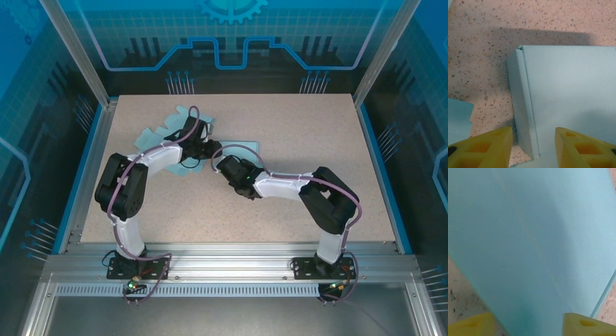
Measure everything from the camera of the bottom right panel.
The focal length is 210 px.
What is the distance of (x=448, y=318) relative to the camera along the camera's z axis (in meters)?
0.124

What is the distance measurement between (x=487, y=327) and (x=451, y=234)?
63 mm

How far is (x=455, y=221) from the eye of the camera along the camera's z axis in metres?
0.121

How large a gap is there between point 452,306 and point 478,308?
0.018m

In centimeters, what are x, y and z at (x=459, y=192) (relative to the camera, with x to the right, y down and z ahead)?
(-4.2, -3.5, 12.0)

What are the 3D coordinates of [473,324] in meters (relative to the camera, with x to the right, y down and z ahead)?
(-0.022, 0.027, 0.080)

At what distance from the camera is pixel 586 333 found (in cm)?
7.2

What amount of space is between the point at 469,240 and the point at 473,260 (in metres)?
0.012

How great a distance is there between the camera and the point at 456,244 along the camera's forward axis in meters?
0.123

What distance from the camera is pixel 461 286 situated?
0.129m

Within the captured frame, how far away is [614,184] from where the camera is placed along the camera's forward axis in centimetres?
25.5

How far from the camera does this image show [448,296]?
0.124 meters

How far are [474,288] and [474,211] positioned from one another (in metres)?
0.048

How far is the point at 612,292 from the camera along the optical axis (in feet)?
0.849

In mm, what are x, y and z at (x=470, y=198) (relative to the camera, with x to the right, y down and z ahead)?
(-37, -32, 124)

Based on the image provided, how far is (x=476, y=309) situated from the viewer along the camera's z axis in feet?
0.448
